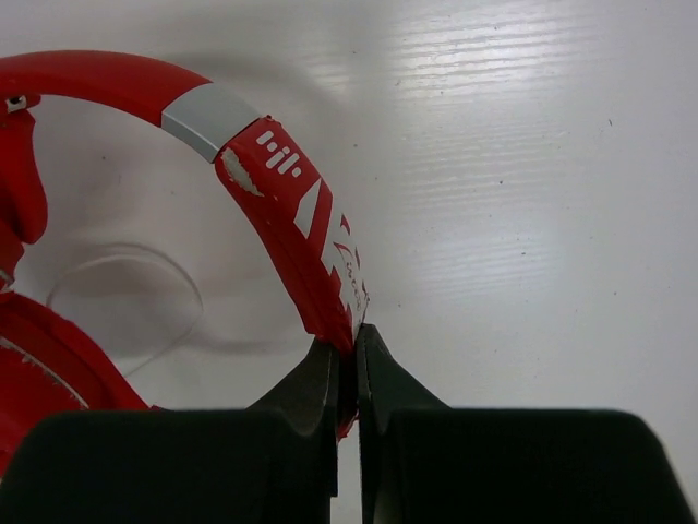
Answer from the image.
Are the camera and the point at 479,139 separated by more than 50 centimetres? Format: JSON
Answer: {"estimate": false}
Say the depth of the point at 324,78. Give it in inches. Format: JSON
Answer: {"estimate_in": 8}
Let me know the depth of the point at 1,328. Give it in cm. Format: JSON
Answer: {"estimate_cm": 15}
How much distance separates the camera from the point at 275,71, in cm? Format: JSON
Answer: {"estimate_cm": 20}
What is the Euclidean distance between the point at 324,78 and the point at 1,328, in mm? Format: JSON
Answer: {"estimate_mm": 164}
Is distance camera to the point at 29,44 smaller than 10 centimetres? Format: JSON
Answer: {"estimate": false}
